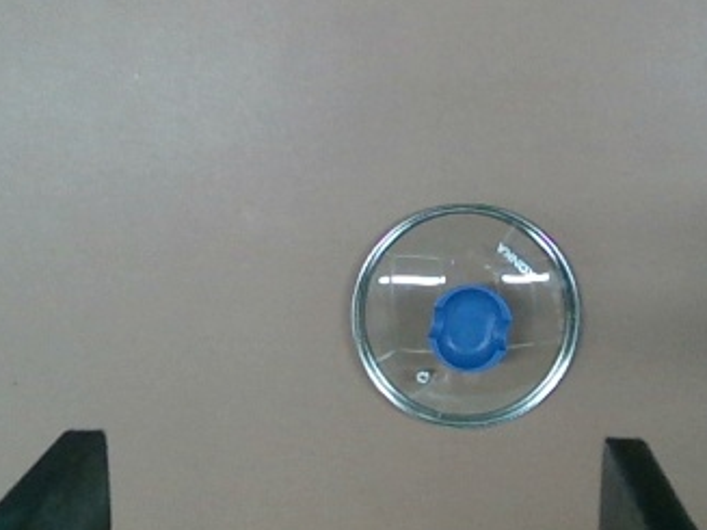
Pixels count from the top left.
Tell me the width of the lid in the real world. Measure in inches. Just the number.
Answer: 7
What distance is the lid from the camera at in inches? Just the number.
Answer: 23
